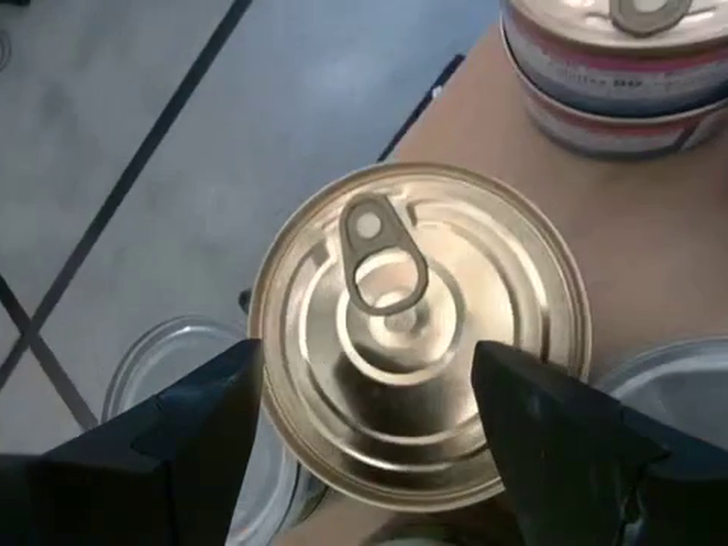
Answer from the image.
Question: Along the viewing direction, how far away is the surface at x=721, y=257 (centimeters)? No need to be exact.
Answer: 17 cm.

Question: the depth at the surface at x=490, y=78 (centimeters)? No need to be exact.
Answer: 21 cm.

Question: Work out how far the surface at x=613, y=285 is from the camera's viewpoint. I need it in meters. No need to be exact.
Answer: 0.18 m.

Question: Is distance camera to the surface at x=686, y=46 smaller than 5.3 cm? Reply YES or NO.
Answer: NO.

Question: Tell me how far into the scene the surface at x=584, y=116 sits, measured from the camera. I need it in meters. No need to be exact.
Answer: 0.16 m.

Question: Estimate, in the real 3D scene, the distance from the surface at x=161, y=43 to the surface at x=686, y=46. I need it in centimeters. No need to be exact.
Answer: 182 cm.

